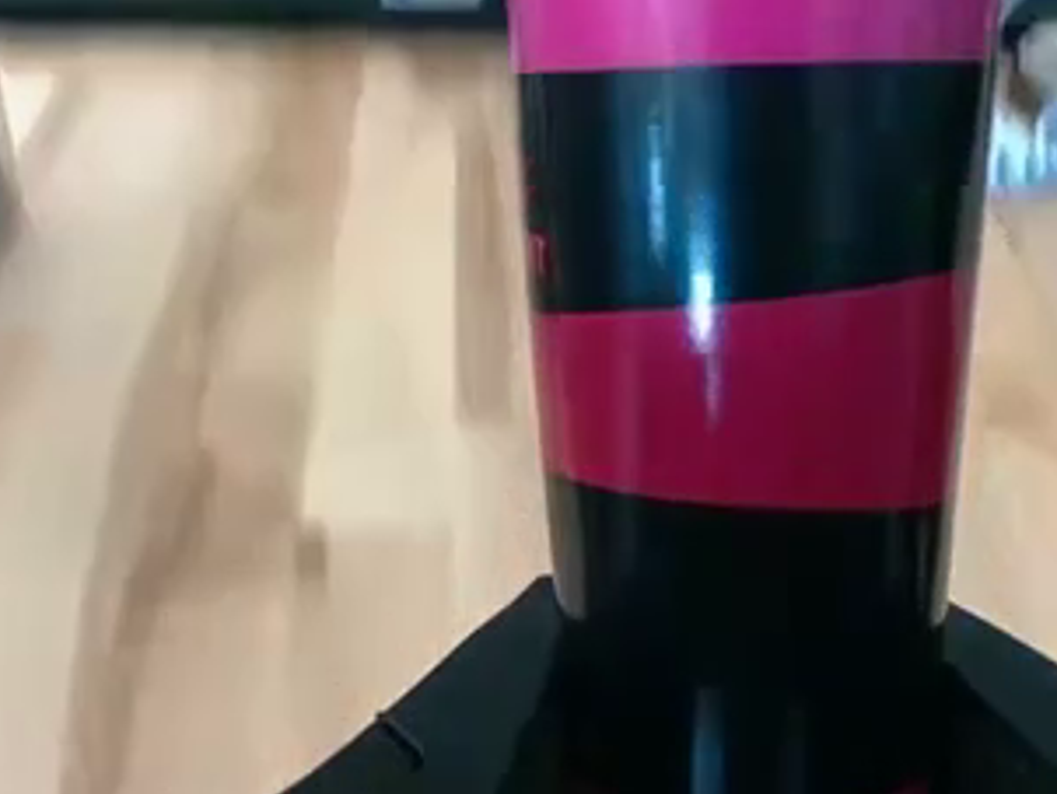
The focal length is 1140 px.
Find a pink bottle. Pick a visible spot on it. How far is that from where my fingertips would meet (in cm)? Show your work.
Where the fingertips would meet: pixel (735, 632), depth ≈ 11.0 cm
Pink bottle: pixel (757, 358), depth ≈ 7.2 cm
Forward = object depth - fingertip depth = 7.2 - 11.0 = -3.8 cm
Right of the fingertips ≈ -0.2 cm
Down from the fingertips ≈ -2.4 cm
Total distance = sqrt(forward^2 + right^2 + down^2) = sqrt((-3.8)^2 + (-0.2)^2 + (-2.4)^2) = 4.5 cm
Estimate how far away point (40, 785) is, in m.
0.262
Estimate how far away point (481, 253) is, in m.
0.431
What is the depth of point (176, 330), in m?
0.385
